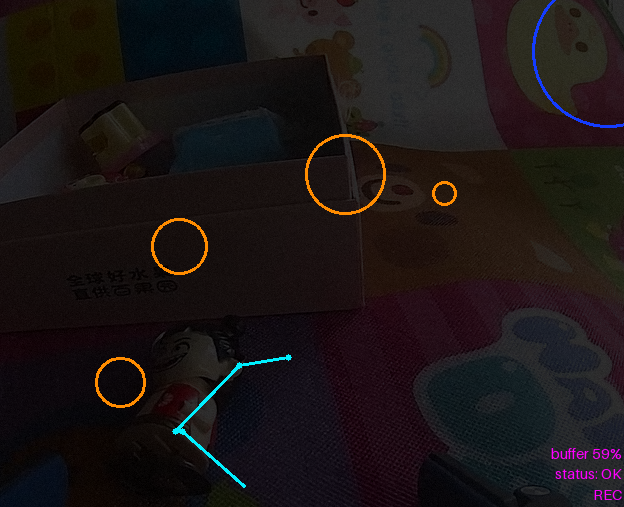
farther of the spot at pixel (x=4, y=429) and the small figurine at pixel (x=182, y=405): spot at pixel (x=4, y=429)
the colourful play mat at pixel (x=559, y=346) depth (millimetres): 202
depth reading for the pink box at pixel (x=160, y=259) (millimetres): 211
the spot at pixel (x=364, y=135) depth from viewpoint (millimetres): 423
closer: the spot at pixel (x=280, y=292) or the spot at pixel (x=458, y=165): spot at pixel (x=280, y=292)
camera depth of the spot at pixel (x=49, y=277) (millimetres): 214
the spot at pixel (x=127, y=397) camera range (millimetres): 193
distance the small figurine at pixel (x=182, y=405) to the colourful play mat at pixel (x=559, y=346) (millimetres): 148
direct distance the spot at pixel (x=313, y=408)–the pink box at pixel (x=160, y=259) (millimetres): 85
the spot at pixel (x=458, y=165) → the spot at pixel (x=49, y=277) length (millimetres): 300
